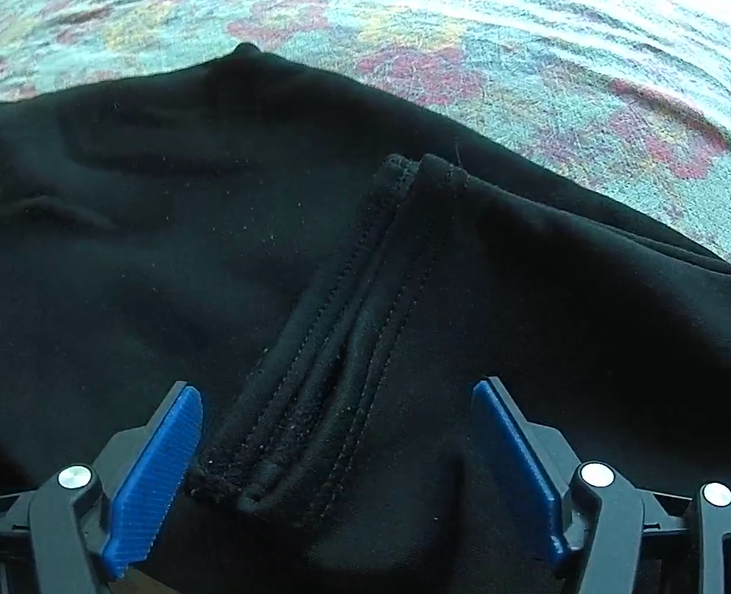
[request] Has the quilted floral bedspread at x=558, y=13 got more than 100 mm of space between it and the camera? True or false?
[reply] True
[request] Quick one: depth of the spot at x=105, y=287 (mm)?
[reply] It's about 167 mm away.
[request] For the spot at x=403, y=410 and the spot at x=101, y=198, whose distance to the camera is larger?
[reply] Probably the spot at x=101, y=198.
[request] Quick one: depth of the spot at x=392, y=306 (mm)?
[reply] I'd estimate 142 mm.
[request] Is the distance from the camera to the spot at x=313, y=181 greater than the distance to the spot at x=475, y=210? True or false?
[reply] True
